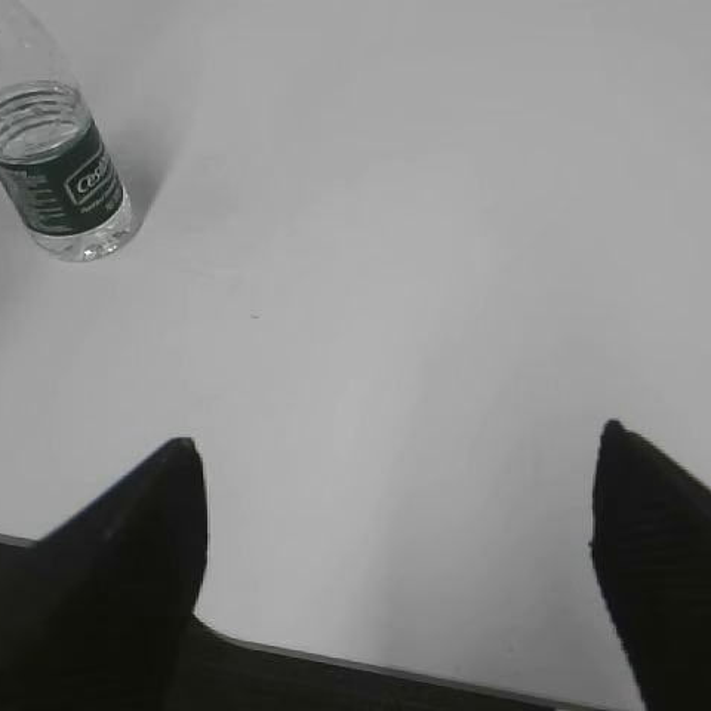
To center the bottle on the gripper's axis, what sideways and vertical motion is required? Shift it 6.7 inches to the left and 0.3 inches up.
